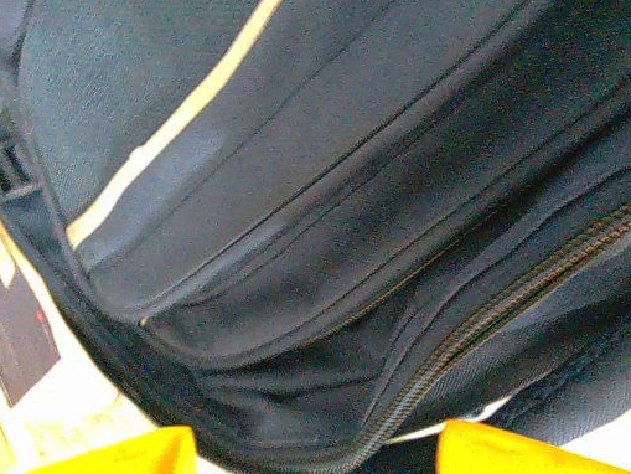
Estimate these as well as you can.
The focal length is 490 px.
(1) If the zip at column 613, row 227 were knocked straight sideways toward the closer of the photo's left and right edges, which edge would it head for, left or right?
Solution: right
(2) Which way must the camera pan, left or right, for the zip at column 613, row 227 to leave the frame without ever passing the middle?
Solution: left
